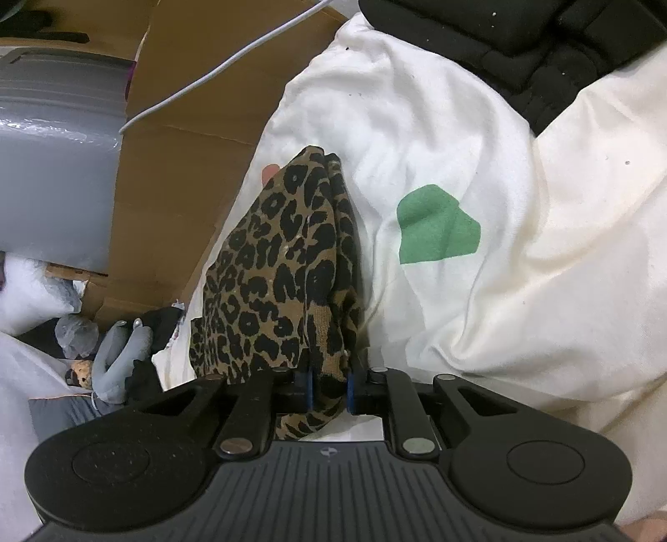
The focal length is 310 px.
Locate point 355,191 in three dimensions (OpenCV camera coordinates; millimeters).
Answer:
(14, -59, 194)

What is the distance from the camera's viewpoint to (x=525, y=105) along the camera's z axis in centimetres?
9.6

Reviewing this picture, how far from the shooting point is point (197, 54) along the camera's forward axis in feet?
0.85

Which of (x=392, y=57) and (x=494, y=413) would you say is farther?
(x=392, y=57)

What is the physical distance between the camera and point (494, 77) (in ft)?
0.34

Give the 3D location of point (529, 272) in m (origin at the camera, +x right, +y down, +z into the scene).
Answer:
(0.071, -0.004, 0.097)

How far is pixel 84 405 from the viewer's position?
25.99 inches

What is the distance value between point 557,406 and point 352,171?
181 millimetres

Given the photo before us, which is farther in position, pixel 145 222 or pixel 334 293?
pixel 145 222

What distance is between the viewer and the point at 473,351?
0.11 m

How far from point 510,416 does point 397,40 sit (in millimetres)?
211

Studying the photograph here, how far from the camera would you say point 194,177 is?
0.46 metres

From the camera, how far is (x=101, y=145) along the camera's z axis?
41.0 cm

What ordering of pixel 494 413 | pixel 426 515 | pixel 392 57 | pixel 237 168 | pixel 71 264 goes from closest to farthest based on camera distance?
pixel 426 515 < pixel 494 413 < pixel 392 57 < pixel 237 168 < pixel 71 264

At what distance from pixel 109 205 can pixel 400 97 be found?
618mm

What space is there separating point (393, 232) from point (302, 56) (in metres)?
0.29

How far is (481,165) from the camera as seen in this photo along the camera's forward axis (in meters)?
0.12

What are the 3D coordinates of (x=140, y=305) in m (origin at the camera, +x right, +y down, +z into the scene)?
(-0.567, 0.066, 0.786)

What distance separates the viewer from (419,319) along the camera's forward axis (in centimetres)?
13.8

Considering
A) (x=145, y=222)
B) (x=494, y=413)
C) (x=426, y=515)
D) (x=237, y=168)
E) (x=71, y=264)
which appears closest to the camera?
(x=426, y=515)

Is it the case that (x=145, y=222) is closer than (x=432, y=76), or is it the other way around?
(x=432, y=76)

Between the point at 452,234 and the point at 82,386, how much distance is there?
1096mm

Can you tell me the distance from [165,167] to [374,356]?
0.46 metres
